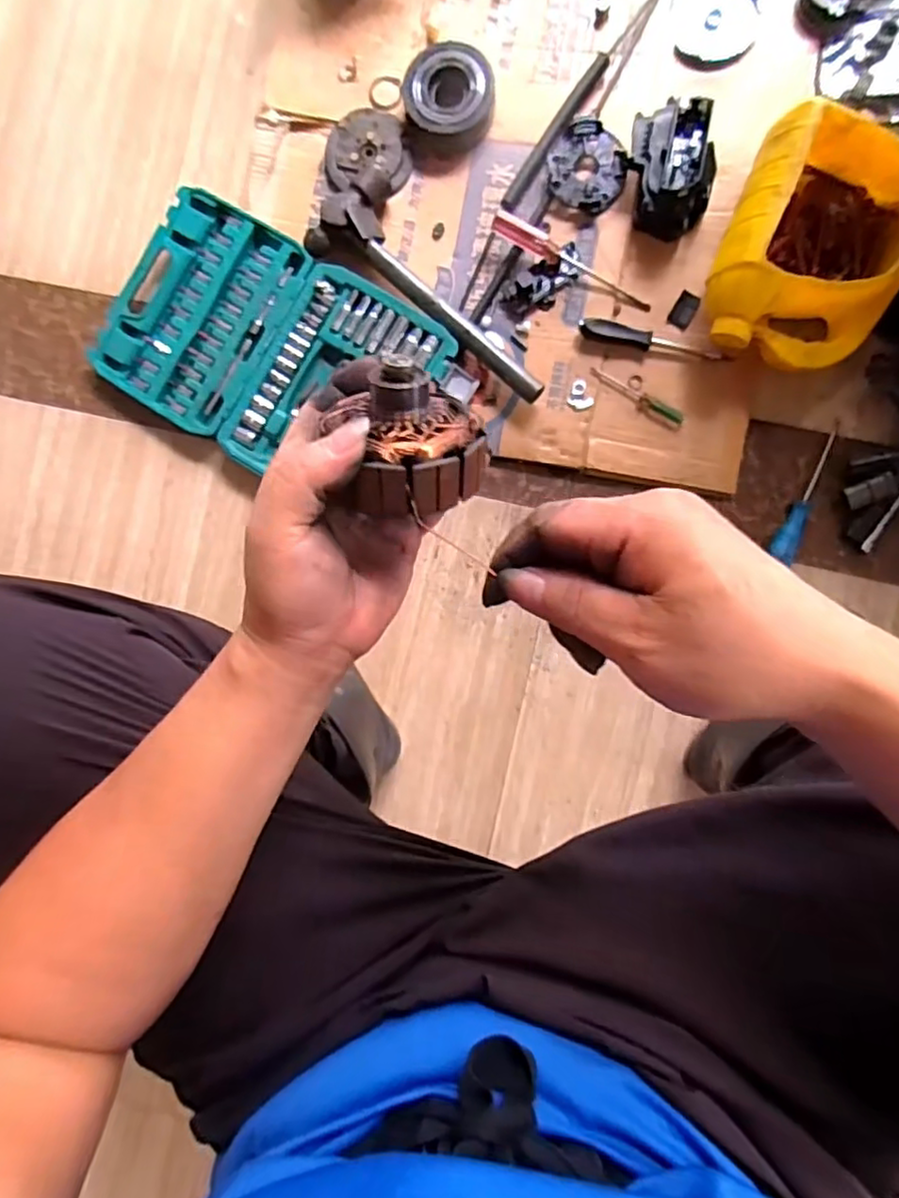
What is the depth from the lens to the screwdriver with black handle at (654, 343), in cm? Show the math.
Opposite edges: (578, 328), (728, 357)
True span across the line of sight ≈ 16.9 cm
Apparent span = √((728 - 578)² + (357 - 328)²) = 153 px
Focal length ≈ 640 px
Depth = focal length × true span / apparent span = 640 × 16.9 / 153 = 70.7 cm
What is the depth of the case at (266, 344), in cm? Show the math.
Opposite edges: (165, 216), (449, 382)
True span across the line of sight ≈ 39.2 cm
Apparent span = √((449 - 165)² + (382 - 216)²) = 329 px
Depth = focal length × true span / apparent span = 640 × 39.2 / 329 = 76.3 cm
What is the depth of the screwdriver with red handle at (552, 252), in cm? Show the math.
Opposite edges: (492, 220), (649, 305)
True span across the line of sight ≈ 20.1 cm
Apparent span = √((649 - 492)² + (305 - 220)²) = 179 px
Depth = focal length × true span / apparent span = 640 × 20.1 / 179 = 71.9 cm
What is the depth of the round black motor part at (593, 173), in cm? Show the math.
Opposite edges: (612, 134), (562, 207)
True span across the line of sight ≈ 10.1 cm
Apparent span = √((612 - 562)² + (207 - 134)²) = 88 px
Depth = focal length × true span / apparent span = 640 × 10.1 / 88 = 73.5 cm
